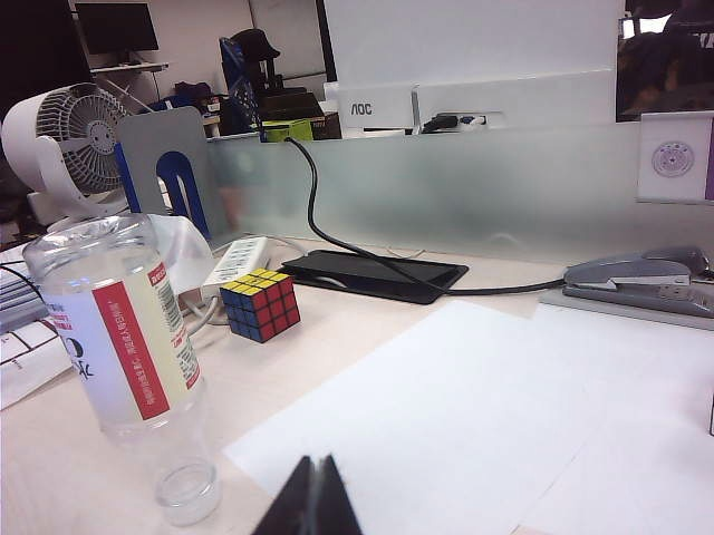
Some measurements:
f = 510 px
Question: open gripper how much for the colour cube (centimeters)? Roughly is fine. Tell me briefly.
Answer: Looks like 8 cm.

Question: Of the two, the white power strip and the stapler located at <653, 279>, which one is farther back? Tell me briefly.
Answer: The white power strip, by depth.

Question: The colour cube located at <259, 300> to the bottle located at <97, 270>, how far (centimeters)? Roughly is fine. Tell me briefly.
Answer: Best guess: 28 cm.

